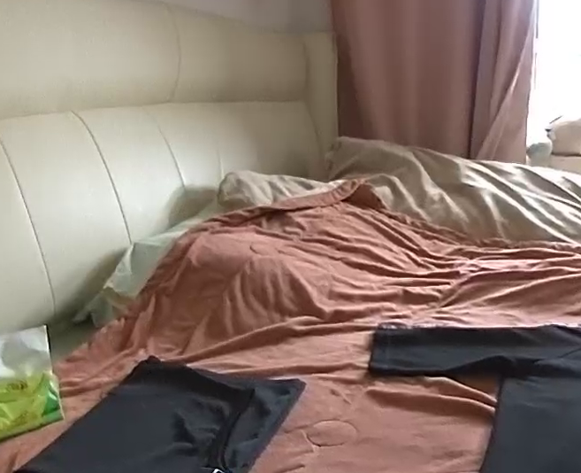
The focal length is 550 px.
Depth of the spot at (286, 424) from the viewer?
I'd estimate 22.4 inches.
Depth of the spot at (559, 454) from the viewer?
I'd estimate 17.0 inches.
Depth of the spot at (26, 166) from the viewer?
I'd estimate 32.3 inches.
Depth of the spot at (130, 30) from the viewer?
I'd estimate 43.4 inches.
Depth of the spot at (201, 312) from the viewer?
I'd estimate 32.7 inches.
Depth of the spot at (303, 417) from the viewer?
I'd estimate 22.9 inches.
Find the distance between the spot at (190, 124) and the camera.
Depth: 49.6 inches.
